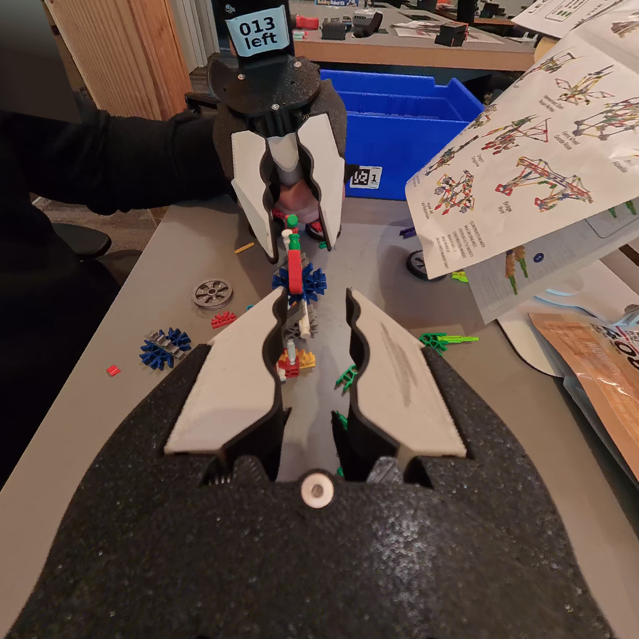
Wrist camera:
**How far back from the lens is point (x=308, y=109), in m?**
0.201 m.

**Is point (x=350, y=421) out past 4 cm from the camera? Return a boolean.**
True

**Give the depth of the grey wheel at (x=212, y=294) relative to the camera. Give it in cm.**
26.7 cm.

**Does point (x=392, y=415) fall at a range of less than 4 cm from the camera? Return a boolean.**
False

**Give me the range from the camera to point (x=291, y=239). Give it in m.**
0.144 m.

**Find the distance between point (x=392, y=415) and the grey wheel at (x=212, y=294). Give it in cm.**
23.9 cm.

